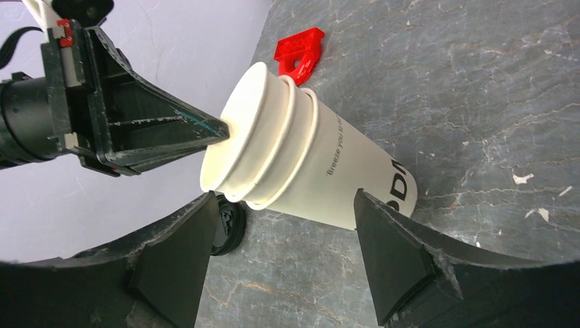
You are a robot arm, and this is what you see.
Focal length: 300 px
Check if the surface at (529, 243) is closer to camera than the surface at (189, 34). Reply YES or NO. YES.
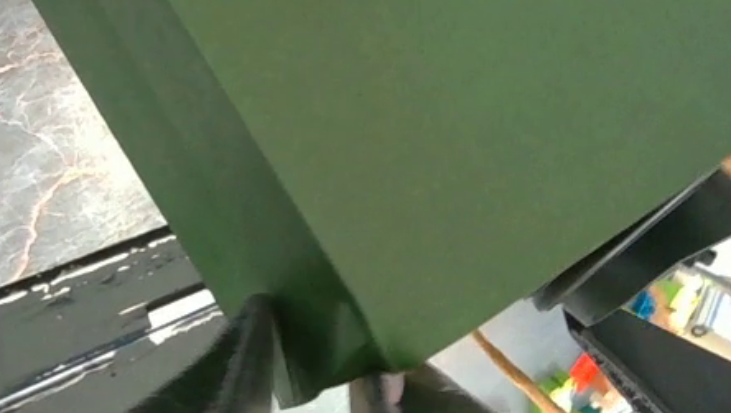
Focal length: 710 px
Check if the surface at (562, 28) is closer to camera than the surface at (144, 336). Reply YES or NO. YES.
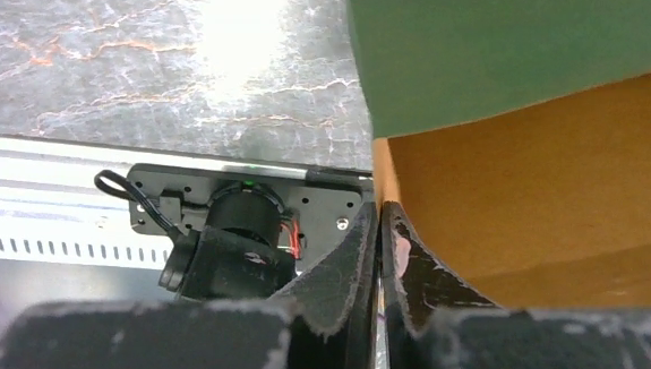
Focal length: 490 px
Check if the surface at (494, 285) is closer to camera than the surface at (108, 92). Reply YES or NO. YES.
